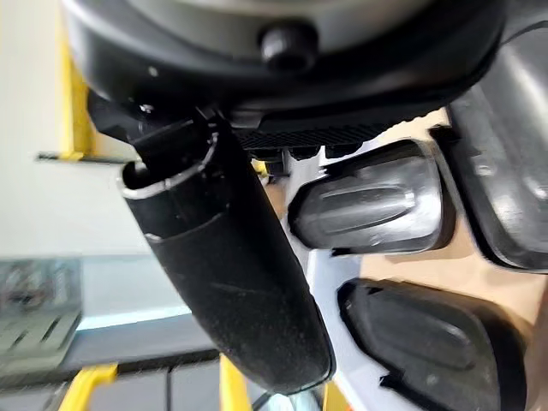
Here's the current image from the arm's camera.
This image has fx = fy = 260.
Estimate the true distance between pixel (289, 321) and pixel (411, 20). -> ~7.6cm
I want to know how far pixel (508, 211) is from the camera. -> ~22.4cm
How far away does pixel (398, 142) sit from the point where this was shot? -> ~32.7cm
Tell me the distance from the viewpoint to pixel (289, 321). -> ~7.9cm
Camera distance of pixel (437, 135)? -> ~28.2cm
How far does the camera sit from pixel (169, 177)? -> ~6.4cm
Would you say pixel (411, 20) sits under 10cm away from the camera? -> yes
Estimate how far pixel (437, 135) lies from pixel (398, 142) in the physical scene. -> ~4.9cm
